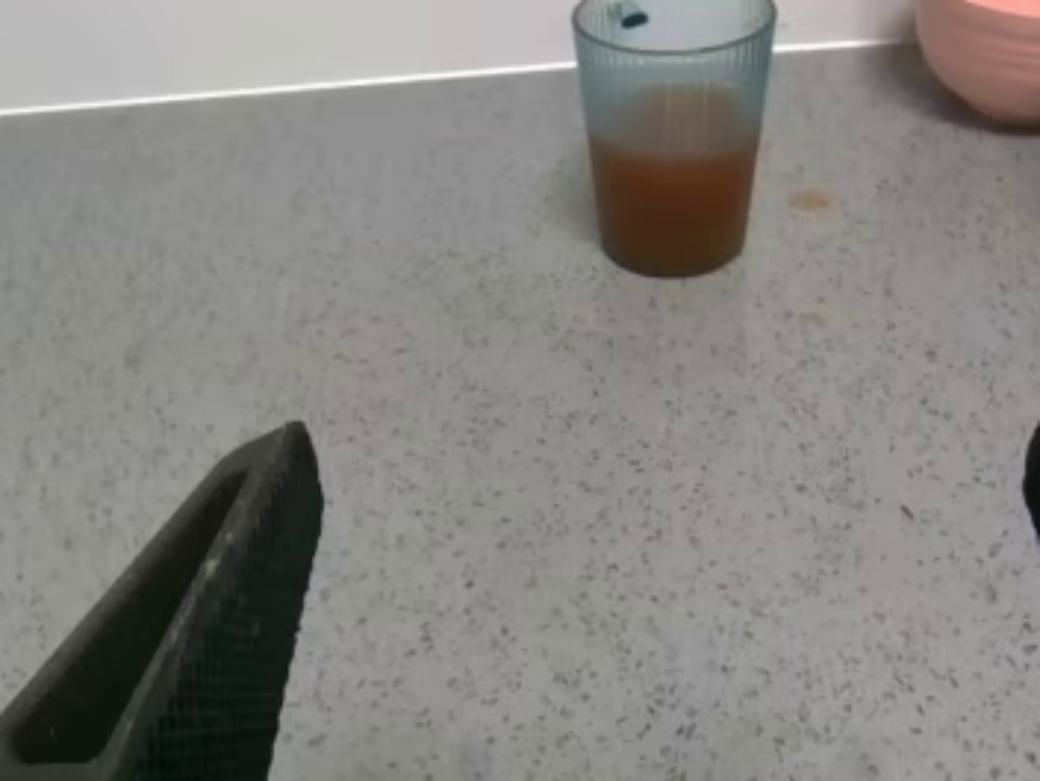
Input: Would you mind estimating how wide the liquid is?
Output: about 2.7 inches
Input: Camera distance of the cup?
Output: about 14.4 inches
